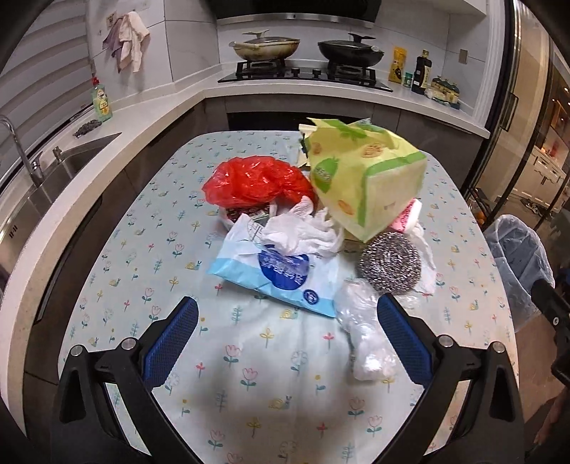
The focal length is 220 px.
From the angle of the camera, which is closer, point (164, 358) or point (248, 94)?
point (164, 358)

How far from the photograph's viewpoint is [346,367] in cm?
18.3

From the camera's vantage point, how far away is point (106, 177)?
13.31 inches

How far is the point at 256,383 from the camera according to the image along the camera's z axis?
17.5 cm

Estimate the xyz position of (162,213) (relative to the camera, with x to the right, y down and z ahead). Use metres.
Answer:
(-0.213, -0.032, 0.336)

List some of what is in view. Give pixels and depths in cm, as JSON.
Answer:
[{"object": "floral-cloth table", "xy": [249, 385], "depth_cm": 17.3}]

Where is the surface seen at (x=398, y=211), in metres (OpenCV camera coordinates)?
(0.125, -0.023, 0.220)

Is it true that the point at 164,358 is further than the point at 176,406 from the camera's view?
No

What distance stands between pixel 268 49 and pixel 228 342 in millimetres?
1031

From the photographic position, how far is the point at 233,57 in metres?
1.017

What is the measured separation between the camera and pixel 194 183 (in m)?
0.388

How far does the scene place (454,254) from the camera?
26.5 cm

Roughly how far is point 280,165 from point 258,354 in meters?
0.245

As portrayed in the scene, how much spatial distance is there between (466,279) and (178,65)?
45.03 inches

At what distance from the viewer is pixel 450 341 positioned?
61mm

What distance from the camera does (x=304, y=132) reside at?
1.411 ft

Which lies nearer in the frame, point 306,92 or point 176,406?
point 176,406

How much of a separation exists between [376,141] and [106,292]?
0.394 m
